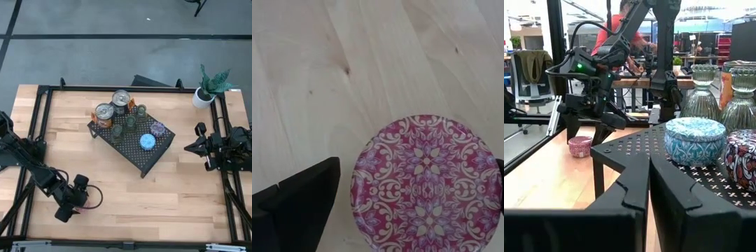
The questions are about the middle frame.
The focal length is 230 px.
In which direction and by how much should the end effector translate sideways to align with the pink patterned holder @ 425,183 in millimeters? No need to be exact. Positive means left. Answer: -3
